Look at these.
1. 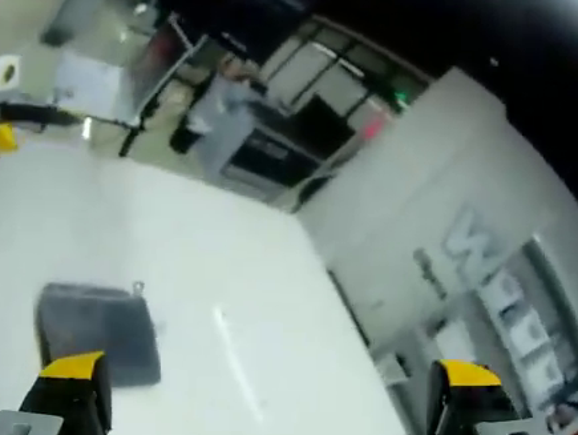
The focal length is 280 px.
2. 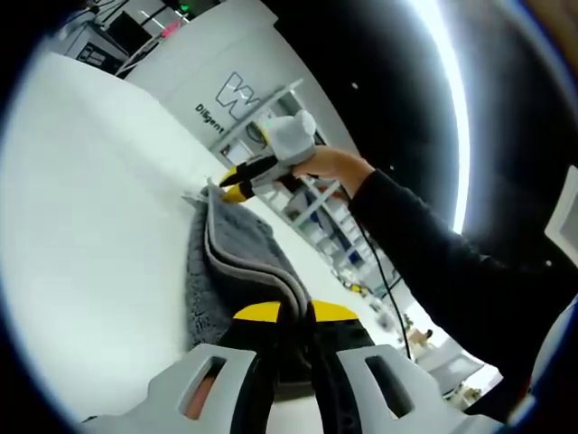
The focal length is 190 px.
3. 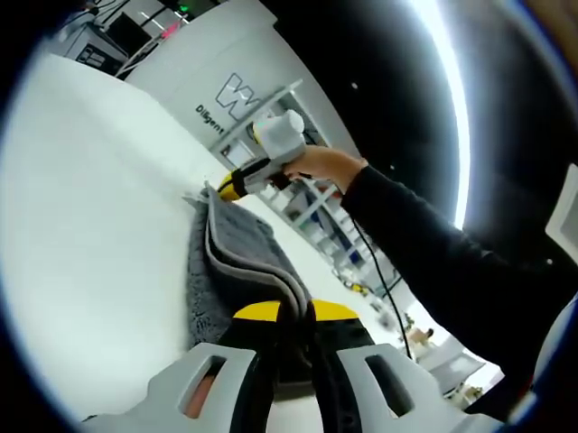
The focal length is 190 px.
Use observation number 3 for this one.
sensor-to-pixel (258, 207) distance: 0.80 m
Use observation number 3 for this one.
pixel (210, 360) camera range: 0.06 m
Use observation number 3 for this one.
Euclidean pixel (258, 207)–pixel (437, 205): 3.63 m
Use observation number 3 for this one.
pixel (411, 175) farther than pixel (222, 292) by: 2.83 m
